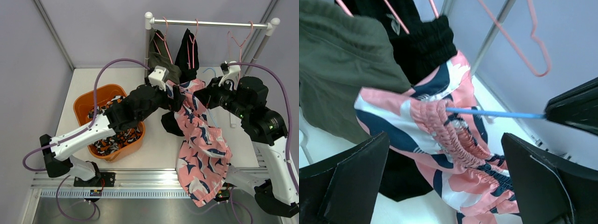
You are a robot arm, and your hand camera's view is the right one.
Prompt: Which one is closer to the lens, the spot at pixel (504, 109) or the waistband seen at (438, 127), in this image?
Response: the waistband seen at (438, 127)

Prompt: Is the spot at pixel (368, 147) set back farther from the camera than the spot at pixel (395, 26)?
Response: no

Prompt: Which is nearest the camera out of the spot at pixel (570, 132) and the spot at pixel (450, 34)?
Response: the spot at pixel (450, 34)

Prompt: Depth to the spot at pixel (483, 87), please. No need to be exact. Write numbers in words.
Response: seventy-four centimetres

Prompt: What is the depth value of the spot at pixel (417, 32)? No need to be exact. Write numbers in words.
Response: twenty-four centimetres

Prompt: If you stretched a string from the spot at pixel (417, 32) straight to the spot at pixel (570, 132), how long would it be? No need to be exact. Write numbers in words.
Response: sixty-two centimetres

